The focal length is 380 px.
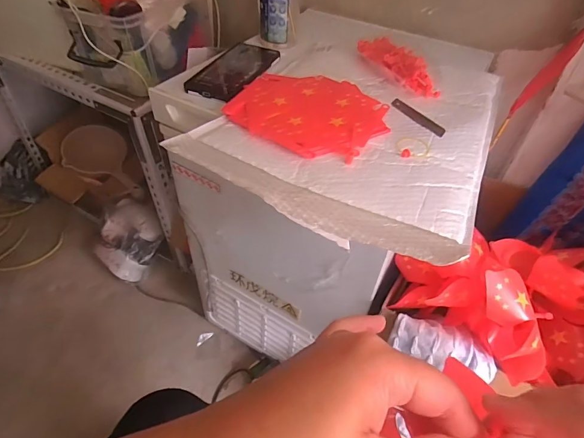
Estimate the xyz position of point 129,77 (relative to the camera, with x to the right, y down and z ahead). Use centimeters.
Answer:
(-32.2, -28.1, 74.5)

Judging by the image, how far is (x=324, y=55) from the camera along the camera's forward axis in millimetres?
605

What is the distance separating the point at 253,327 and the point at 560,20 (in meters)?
0.791

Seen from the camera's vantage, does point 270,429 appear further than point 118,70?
No

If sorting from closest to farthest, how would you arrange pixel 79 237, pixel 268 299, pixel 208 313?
pixel 268 299 → pixel 208 313 → pixel 79 237

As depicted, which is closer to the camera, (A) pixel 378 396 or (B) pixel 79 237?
(A) pixel 378 396

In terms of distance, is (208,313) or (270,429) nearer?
(270,429)

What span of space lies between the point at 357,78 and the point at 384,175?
0.239 metres

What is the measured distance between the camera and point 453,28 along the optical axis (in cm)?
69.1

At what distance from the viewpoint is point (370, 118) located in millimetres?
469

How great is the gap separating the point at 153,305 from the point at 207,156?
714 millimetres

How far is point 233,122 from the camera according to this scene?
44.4 centimetres

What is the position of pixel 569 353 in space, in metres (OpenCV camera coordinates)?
(0.363, 0.176, 0.490)

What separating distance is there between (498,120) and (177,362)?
86.8 cm

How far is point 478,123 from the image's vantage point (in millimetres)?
475

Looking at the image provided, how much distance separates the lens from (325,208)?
14.15 inches

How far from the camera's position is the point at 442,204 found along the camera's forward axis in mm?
368

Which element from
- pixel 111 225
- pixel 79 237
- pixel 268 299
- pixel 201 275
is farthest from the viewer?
pixel 79 237

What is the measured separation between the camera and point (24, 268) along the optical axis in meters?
1.071

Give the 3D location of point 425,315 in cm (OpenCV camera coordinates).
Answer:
(21.0, 15.2, 59.1)

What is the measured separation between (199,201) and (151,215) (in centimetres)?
43.8

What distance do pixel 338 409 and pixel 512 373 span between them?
1.381 feet

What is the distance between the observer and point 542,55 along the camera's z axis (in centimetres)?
65.0
